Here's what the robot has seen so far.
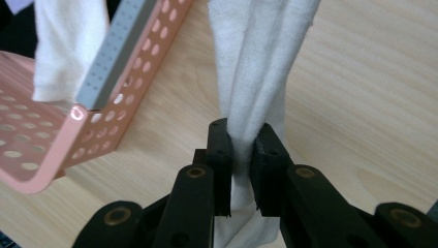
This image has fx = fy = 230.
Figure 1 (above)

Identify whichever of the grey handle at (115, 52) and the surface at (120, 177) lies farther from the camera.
Looks like the surface at (120, 177).
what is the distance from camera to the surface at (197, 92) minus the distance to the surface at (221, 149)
Around 4.6 inches, I think.
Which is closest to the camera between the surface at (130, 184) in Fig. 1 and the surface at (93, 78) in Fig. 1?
The surface at (93, 78) in Fig. 1, I think.
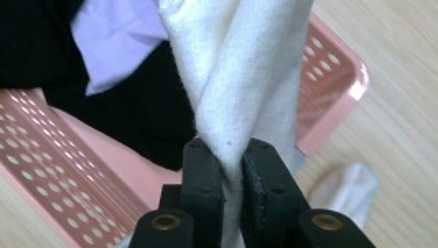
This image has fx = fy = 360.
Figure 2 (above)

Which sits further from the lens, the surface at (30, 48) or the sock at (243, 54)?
The surface at (30, 48) is deeper.
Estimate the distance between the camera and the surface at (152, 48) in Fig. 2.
Close to 11.4 inches.
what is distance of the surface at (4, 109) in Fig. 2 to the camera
Depth: 11.1 inches.
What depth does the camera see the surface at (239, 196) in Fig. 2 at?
3.9 inches or so.
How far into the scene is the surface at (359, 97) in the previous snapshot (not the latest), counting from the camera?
Approximately 6.9 inches.
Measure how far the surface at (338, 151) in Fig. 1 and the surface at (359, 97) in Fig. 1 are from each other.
Around 1.8 inches, point to point.
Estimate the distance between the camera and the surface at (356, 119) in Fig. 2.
I'd say 12.1 inches.
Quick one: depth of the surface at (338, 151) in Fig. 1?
Around 7.1 inches.
